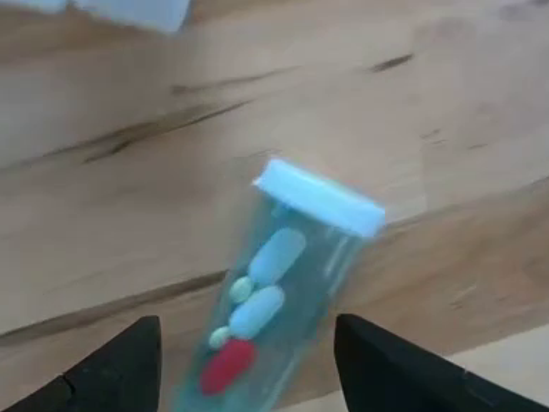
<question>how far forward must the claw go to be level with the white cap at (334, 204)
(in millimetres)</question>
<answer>about 12 millimetres</answer>
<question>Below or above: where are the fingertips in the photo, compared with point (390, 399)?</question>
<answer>above</answer>
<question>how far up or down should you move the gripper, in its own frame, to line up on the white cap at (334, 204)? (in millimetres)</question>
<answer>up: 28 millimetres</answer>
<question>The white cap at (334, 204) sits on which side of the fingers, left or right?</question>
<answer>right</answer>
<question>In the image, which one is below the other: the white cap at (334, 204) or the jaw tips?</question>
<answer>the jaw tips</answer>
